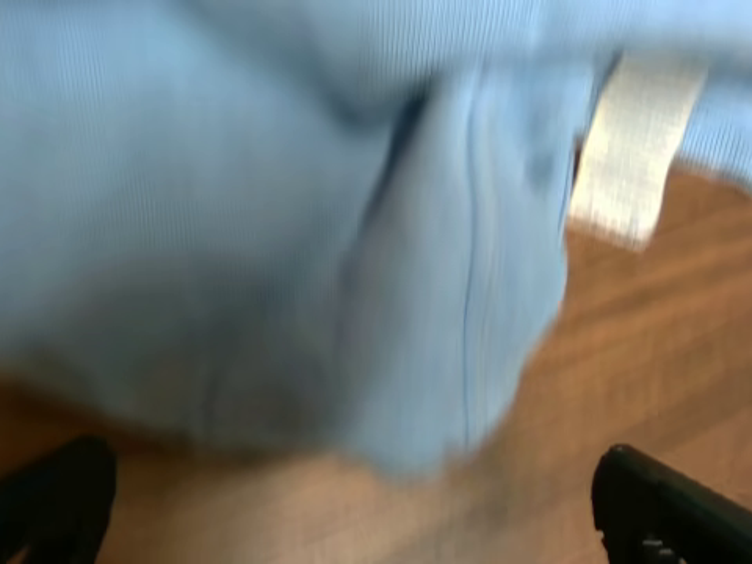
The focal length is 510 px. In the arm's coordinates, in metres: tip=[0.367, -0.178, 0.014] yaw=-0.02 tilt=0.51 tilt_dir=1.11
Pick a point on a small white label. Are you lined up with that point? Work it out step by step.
Small white label: pixel (655, 85)
Where the gripper would land: (332, 430)
Error right in the picture ≈ 0.083 m
Error up in the picture ≈ 0.086 m
Picture right, in the arm's axes = (cos(yaw), sin(yaw)) = (cos(-0.02), sin(-0.02)) = (1.000, -0.020)
Picture up, in the arm's axes = (-sin(yaw), cos(yaw)) = (0.020, 1.000)
Move = error right × picture right + error up × picture up = 0.083 × (1.000, -0.020) + 0.086 × (0.020, 1.000) = (0.085, 0.084) m
Target = tip + move = (0.367, -0.178) + (0.085, 0.084) = (0.452, -0.094) m
Length of the move = √(0.085² + 0.084²) = 0.120 m
Lined up (within 0.02 m)? 0.120 ≥ 0.02, so no
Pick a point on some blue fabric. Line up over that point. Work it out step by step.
Blue fabric: pixel (212, 198)
Where the gripper would land: (332, 430)
Error right in the picture ≈ -0.027 m
Error up in the picture ≈ 0.052 m
Picture right, in the arm's axes = (cos(yaw), sin(yaw)) = (cos(-0.02), sin(-0.02)) = (1.000, -0.020)
Picture up, in the arm's axes = (-sin(yaw), cos(yaw)) = (0.020, 1.000)
Move = error right × picture right + error up × picture up = -0.027 × (1.000, -0.020) + 0.052 × (0.020, 1.000) = (-0.026, 0.053) m
Target = tip + move = (0.367, -0.178) + (-0.026, 0.053) = (0.341, -0.125) m
Length of the move = √((-0.026)² + 0.053²) = 0.059 m
Lined up to begin with (within 0.02 m)? 0.059 ≥ 0.02, so no
